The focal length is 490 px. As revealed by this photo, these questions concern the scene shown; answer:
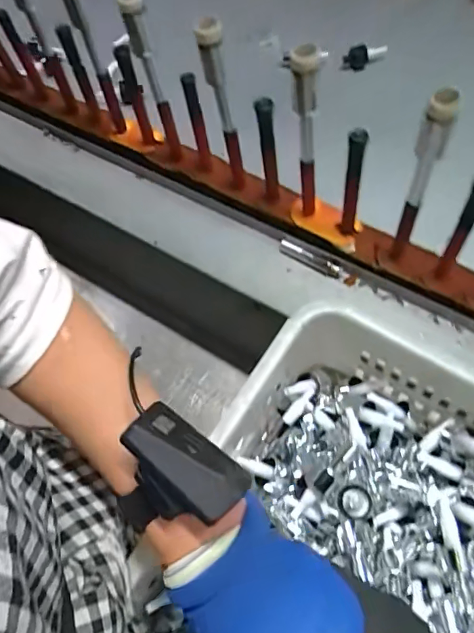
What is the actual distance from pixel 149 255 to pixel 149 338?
0.135 meters

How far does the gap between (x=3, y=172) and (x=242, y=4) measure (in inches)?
29.89

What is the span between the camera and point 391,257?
1.898 feet

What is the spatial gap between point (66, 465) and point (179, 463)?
139 mm

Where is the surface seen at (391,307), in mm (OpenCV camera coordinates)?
(179, -11, 569)

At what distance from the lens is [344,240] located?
594 millimetres

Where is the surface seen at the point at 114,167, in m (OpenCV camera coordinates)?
(-0.176, -0.215, 0.705)

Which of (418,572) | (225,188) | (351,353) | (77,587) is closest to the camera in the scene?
(77,587)

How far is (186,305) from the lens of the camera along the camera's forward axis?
759 millimetres

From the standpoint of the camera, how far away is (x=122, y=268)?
0.777 metres

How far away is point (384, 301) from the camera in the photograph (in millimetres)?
573

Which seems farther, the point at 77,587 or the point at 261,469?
the point at 261,469

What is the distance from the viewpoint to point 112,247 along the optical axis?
73.7cm

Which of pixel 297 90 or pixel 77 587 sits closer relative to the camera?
pixel 77 587

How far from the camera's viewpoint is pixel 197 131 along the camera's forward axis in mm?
637

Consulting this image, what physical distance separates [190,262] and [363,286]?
22.4 cm

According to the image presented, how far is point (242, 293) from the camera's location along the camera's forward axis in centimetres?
61.4

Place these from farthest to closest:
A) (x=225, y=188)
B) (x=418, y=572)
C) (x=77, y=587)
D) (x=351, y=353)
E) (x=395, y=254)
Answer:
(x=225, y=188), (x=395, y=254), (x=351, y=353), (x=418, y=572), (x=77, y=587)

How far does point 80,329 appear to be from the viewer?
306 millimetres

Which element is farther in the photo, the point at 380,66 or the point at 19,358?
the point at 380,66

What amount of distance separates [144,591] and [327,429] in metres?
0.222

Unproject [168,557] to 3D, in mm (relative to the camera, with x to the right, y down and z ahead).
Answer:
(-40, 140, 285)

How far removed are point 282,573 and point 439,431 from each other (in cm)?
23.7
